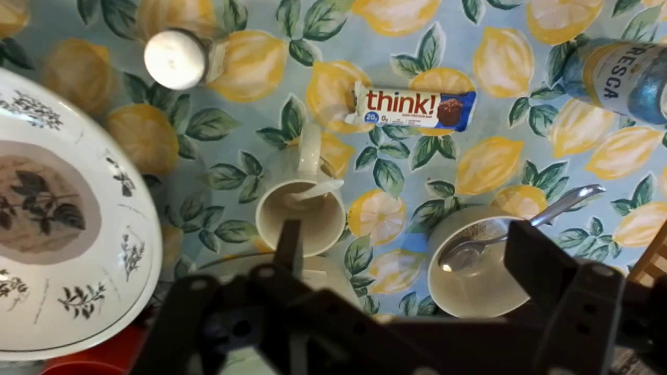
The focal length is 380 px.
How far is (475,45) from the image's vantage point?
39.2cm

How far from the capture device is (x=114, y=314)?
16.46 inches

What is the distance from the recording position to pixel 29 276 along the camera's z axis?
43.5 centimetres

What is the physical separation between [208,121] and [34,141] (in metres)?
0.168

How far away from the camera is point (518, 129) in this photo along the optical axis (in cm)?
43.5

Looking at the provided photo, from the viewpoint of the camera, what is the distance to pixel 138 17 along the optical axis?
0.352 m

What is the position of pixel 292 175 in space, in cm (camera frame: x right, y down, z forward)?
(-4.1, -1.2, 36.3)

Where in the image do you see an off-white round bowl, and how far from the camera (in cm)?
[479, 299], 47.6 cm

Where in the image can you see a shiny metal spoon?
[565, 205]

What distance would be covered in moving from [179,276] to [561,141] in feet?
1.594

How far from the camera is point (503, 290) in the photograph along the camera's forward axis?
47.8 centimetres

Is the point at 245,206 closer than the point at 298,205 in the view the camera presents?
No

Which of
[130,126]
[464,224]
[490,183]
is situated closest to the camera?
[130,126]

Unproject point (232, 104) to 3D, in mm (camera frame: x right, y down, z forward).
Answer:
(-105, -85, 391)

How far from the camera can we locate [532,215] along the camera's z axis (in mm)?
488

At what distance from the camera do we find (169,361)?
81 mm

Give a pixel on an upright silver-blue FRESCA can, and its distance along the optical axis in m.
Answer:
[607, 78], 0.350 m

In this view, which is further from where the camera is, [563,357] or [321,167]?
[321,167]

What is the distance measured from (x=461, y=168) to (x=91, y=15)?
0.407 metres

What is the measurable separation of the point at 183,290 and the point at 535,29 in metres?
0.424
